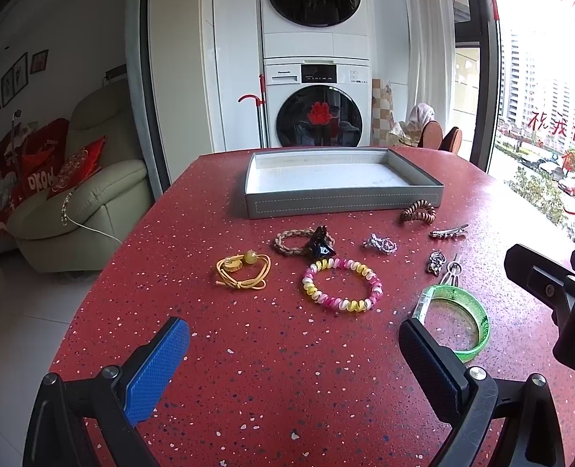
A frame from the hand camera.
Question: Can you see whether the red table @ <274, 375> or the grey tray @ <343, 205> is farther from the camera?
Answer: grey tray

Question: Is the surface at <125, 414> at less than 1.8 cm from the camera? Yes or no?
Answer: No.

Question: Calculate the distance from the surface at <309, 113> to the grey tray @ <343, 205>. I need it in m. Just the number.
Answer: 1.174

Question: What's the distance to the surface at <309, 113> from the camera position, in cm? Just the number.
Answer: 130.9

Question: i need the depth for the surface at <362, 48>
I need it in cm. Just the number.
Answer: 109.1

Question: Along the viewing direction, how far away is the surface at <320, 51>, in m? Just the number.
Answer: 1.106

